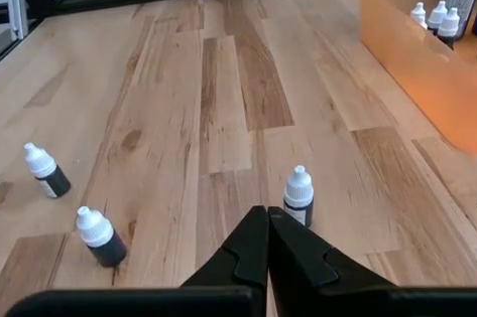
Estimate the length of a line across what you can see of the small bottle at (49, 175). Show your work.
True size ≈ 4.8 cm
Edges: (27, 143), (62, 194)
Size in pixels = √((62 - 27)² + (194 - 143)²) = 62 px
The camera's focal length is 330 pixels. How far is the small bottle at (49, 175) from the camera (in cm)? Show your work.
Depth = focal length · true size / size in pixels = 330 · 4.8 / 62 = 25.5 cm
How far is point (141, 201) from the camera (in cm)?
25.2
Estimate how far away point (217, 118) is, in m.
0.322
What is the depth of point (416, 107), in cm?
29.8
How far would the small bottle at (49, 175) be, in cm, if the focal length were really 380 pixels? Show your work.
Depth = focal length · true size / size in pixels = 380 · 4.8 / 62 = 29.4 cm
